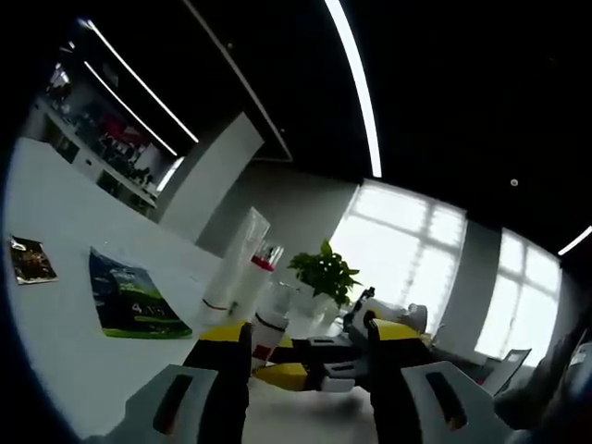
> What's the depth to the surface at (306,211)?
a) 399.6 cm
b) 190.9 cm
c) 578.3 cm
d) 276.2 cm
d) 276.2 cm
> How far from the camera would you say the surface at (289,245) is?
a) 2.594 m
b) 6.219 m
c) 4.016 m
a) 2.594 m
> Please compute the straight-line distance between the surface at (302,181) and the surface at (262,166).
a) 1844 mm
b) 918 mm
b) 918 mm
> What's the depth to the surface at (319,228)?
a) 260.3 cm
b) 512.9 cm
a) 260.3 cm
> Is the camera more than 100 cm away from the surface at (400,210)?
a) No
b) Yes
b) Yes
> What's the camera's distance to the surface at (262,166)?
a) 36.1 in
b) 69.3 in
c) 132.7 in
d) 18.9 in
c) 132.7 in
